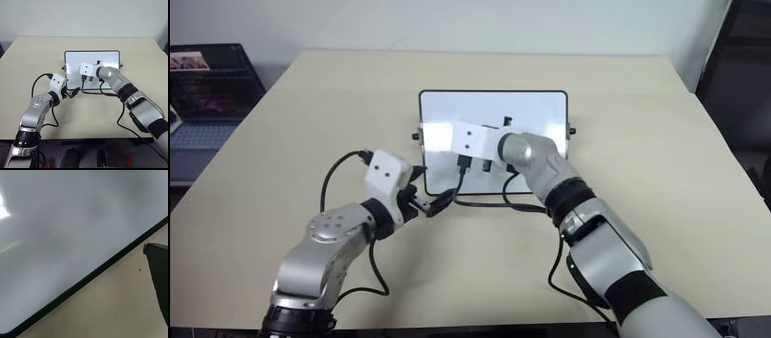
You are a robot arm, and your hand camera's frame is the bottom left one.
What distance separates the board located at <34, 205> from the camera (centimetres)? Maybe 14.7 cm.
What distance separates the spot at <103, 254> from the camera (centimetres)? Maybe 16.8 cm.
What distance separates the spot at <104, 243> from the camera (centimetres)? Maybe 16.8 cm.
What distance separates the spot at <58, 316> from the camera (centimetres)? Maybe 15.2 cm.
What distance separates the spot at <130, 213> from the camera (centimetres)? Maybe 18.0 cm.
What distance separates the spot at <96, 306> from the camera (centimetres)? Maybe 15.9 cm.
